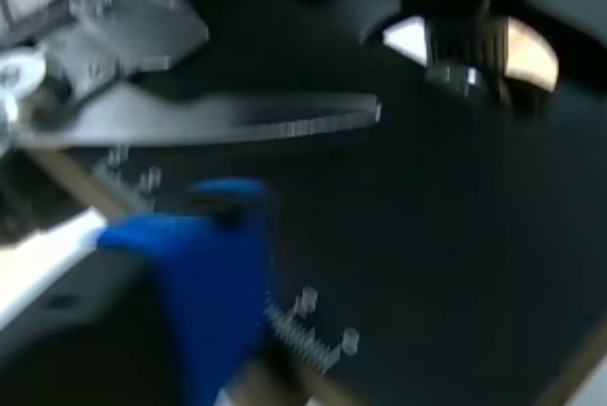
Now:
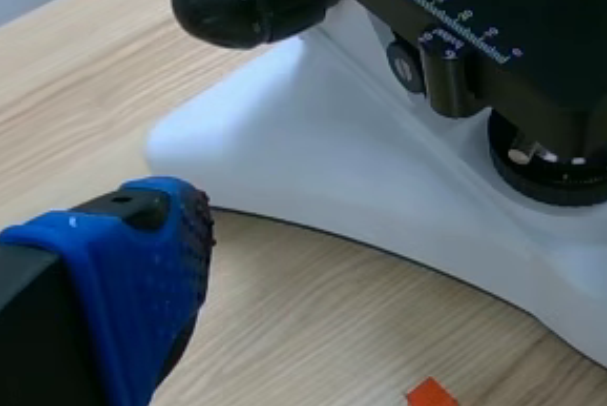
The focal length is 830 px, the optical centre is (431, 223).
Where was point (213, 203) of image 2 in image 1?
out of view
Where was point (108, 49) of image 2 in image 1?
out of view
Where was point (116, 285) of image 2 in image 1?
on the gripper
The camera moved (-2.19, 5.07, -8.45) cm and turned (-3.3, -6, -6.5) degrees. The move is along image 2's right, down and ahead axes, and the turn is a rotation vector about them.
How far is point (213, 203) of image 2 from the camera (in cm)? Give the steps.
Match in image 1: out of view, so can't triangulate
Depth by eye ≈ 40.6 cm
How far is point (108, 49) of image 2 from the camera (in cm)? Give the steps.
Match in image 1: out of view, so can't triangulate
Depth by eye ≈ 51.3 cm
